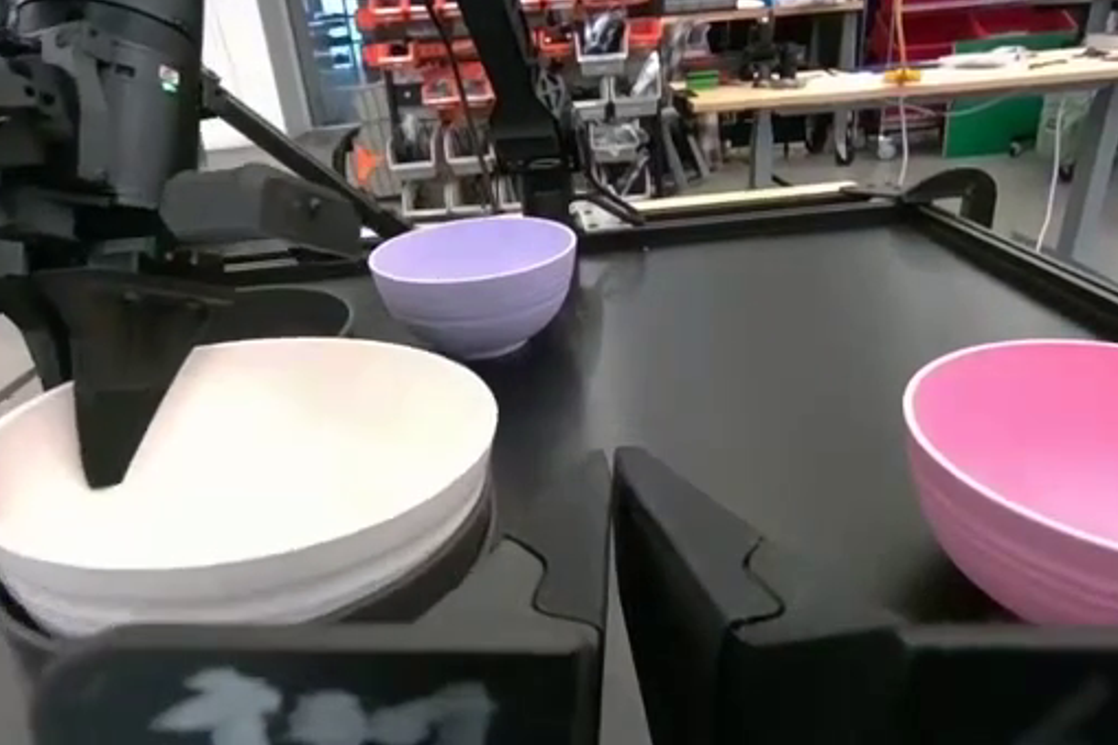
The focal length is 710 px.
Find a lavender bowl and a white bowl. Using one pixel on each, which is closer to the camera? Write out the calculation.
Lavender bowl: pixel (486, 295), depth ≈ 45.5 cm
White bowl: pixel (302, 484), depth ≈ 27.9 cm
Compare the depths: 27.9 < 45.5
Answer: white bowl
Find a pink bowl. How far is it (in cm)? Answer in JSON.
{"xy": [1072, 442], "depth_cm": 30.9}
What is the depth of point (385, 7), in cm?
222.5
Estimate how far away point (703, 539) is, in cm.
7.4
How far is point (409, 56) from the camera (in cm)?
230.1
